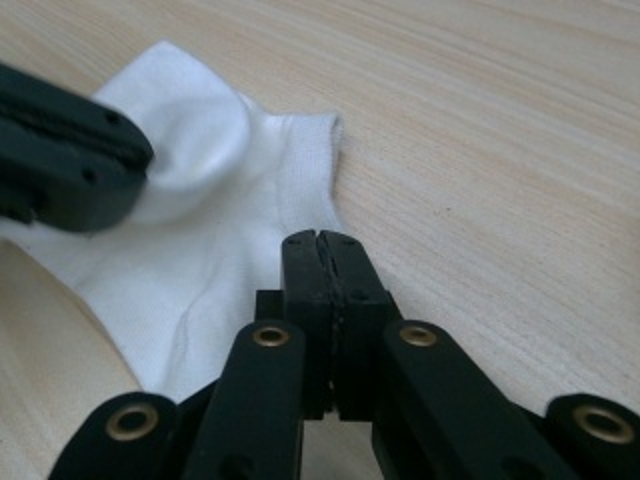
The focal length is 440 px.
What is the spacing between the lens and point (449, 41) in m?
0.160

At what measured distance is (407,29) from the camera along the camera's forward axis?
0.543 feet

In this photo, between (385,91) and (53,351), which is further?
(385,91)

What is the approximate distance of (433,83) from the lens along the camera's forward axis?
15.1 centimetres

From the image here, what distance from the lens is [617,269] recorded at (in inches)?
4.53

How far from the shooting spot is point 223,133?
0.117 meters

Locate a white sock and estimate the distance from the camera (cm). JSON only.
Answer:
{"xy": [227, 231], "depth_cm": 10.7}

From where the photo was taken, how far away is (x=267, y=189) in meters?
0.114

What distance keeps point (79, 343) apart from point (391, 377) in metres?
0.089

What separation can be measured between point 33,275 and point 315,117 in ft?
0.325

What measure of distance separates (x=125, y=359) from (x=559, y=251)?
0.367ft

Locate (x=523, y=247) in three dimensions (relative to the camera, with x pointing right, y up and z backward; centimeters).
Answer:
(5.3, -0.2, -11.9)

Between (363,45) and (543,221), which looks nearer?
(543,221)

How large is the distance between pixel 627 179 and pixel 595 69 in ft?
0.145

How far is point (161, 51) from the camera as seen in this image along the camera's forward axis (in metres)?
0.152

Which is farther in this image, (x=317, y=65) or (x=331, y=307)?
(x=317, y=65)

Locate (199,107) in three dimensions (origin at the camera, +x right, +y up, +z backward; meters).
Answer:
(-0.036, 0.040, -0.126)

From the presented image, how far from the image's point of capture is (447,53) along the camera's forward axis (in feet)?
0.517
